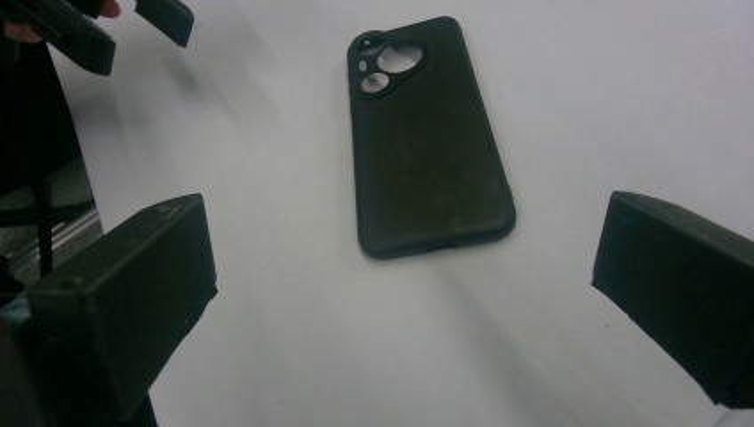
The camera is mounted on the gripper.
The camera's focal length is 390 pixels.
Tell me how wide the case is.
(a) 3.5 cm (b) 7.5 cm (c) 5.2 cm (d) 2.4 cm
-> (b)
